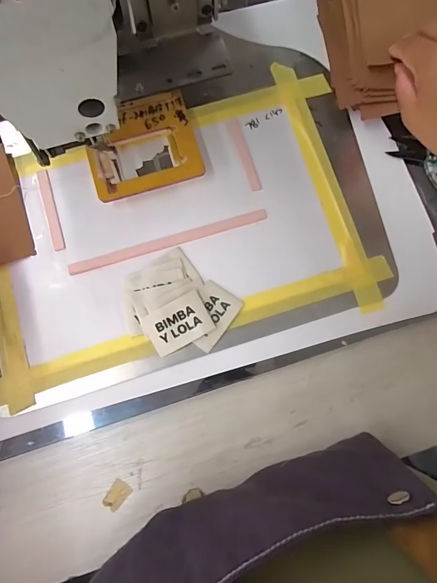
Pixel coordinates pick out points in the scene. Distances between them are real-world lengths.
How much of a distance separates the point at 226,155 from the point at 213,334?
0.185 meters

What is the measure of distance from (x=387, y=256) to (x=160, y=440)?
0.920 ft

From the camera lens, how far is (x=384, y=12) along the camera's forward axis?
1.108 feet

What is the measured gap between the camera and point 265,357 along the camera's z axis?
314mm

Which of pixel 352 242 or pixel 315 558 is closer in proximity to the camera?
pixel 315 558

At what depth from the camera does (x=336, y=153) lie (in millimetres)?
353

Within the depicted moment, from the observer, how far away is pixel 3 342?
31.2 cm

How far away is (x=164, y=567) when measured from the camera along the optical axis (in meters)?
0.197

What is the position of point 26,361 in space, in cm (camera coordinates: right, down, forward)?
(-17.5, 6.4, 30.9)

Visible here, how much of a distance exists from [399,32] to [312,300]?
0.274m

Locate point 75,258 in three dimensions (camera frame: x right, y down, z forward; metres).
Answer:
(-0.139, -0.032, 0.330)

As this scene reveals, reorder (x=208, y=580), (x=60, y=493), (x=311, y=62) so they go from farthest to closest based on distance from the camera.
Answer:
(x=311, y=62), (x=60, y=493), (x=208, y=580)

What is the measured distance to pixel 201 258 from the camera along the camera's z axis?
1.076 feet

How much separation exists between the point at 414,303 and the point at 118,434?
30.7 cm

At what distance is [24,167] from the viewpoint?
350 millimetres

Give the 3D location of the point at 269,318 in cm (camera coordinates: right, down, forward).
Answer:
(4.7, 2.5, 31.7)

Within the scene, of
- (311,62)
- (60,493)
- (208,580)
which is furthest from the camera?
(311,62)

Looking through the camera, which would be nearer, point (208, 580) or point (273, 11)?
point (208, 580)

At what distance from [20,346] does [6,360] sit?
0.015 meters

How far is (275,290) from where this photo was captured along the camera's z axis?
1.071 ft

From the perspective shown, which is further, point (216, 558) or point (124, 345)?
point (124, 345)

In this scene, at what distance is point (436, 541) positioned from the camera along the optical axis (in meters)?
0.172

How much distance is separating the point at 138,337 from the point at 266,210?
0.578 feet
